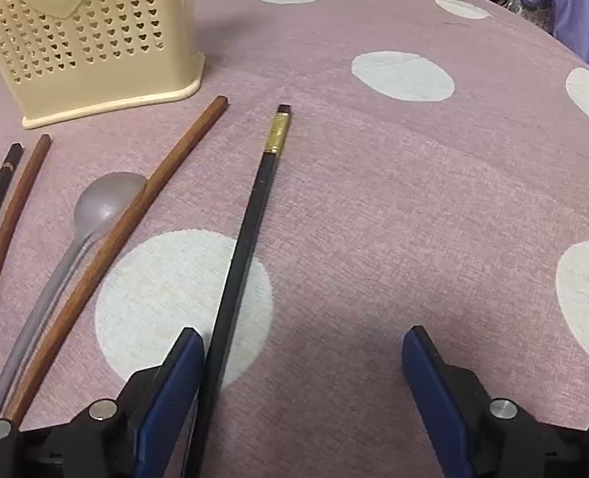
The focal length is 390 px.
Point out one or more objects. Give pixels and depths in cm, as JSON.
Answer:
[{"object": "cream perforated holder", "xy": [81, 18], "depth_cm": 16.4}, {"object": "black gold-banded chopstick", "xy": [256, 218], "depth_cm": 15.8}, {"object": "translucent spoon", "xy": [106, 206], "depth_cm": 16.5}]

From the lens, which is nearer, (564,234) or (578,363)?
(578,363)

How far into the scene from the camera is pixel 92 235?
15.5 cm

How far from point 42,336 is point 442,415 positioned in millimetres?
144

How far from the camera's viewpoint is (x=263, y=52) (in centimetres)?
25.4

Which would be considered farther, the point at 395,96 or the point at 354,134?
the point at 395,96

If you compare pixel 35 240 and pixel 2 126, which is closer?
pixel 35 240

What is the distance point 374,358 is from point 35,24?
243 mm

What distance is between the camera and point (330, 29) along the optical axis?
0.279 m

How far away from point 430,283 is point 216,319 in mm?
81

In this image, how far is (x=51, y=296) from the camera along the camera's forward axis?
13.5 centimetres

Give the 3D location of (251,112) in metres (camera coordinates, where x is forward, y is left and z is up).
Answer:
(0.207, 0.024, 0.071)

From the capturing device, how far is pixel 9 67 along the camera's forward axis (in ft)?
0.576

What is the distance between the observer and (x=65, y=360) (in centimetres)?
12.2

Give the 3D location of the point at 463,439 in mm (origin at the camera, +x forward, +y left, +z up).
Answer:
(68, -35, -43)

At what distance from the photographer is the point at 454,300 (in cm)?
13.6

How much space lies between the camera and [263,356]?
12.5 cm

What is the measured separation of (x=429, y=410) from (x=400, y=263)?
67mm
